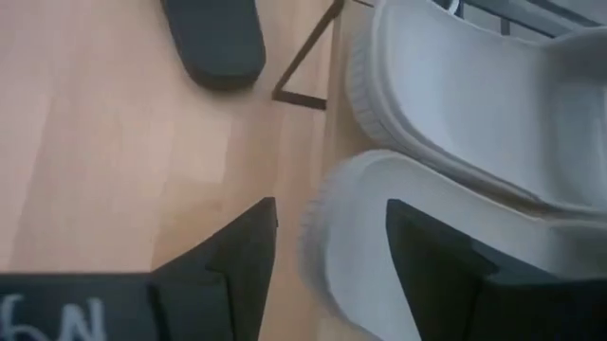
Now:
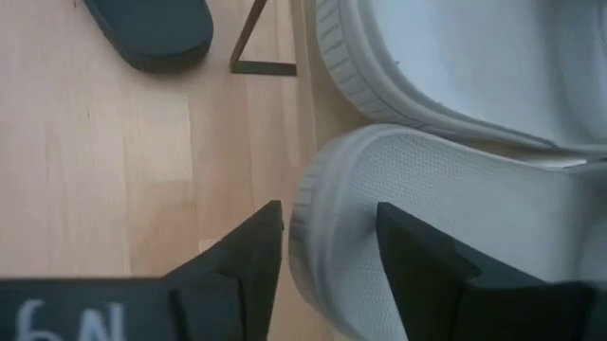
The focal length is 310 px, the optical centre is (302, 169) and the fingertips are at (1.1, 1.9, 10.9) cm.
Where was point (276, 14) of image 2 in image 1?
[319, 57]
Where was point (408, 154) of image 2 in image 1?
[406, 177]
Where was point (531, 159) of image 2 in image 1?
[515, 208]
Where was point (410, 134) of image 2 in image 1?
[407, 161]
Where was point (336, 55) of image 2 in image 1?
[357, 93]
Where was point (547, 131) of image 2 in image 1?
[534, 187]
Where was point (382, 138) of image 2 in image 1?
[385, 160]
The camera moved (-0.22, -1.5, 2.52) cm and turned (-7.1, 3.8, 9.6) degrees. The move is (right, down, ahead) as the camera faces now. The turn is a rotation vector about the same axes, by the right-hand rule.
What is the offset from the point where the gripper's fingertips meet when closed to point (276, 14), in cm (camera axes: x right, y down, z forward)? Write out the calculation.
Match in image 1: (319, 57)
Lens distortion: small
With the camera's turn undone = (319, 57) rotated by (7.1, -3.8, -9.6) degrees = (276, 12)
Disparity in y = 12 − 14 = -2 px, too small to triangulate
Depth by eye ≈ 28.0 cm
Right of the camera ≈ -2.4 cm
Down from the camera ≈ -14.2 cm
From the fingertips = (right, down, depth) − fingertips = (-2.4, -14.2, 28.0) − (1.1, 1.9, 10.9) = (-3.5, -16.1, 17.1) cm
Between the fingers? no
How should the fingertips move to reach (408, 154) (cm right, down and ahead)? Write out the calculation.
Match in image 1: (406, 177)
Lens distortion: small
With the camera's turn undone = (406, 177) rotated by (7.1, -3.8, -9.6) degrees = (381, 123)
Disparity in y = 123 − 154 = -31 px
Pixels from centre = 123 − 169 = -46 px
Depth = (focal length × move down − pixels from centre × move ahead) / disparity = (310 × (-1.5) − (-46) × 2.52) / (-31) = (-465 − (-115.92)) / (-31) = -349.08 / (-31) = 11.3 cm
Right of the camera = (x − centre x) × depth / focal length = (408 − 302) × 11.3 / 310 = 3.9 cm
Down from the camera = (y − centre y) × depth / focal length = (154 − 169) × 11.3 / 310 = -0.5 cm
From the fingertips = (right, down, depth) − fingertips = (3.9, -0.5, 11.3) − (1.1, 1.9, 10.9) = (2.8, -2.4, 0.4) cm
Between the fingers? no
